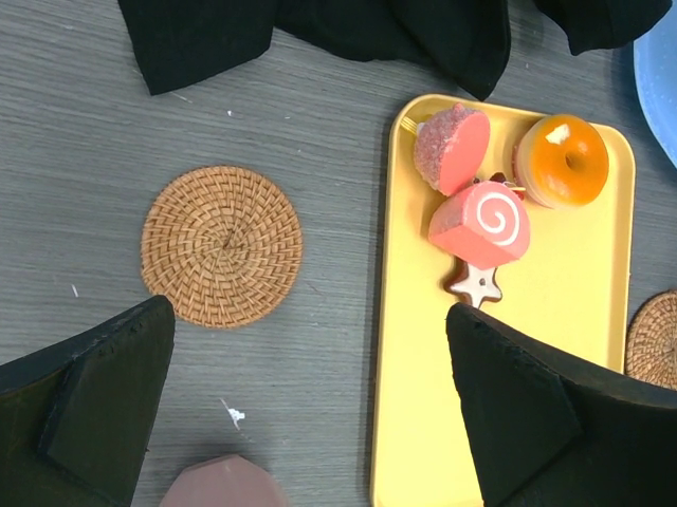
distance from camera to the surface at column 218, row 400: 11.0 inches.
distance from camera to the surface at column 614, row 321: 15.2 inches.
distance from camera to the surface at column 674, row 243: 16.5 inches.
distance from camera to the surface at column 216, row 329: 10.9 inches.
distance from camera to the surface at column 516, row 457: 3.9 inches.
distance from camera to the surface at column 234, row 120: 10.9 inches.
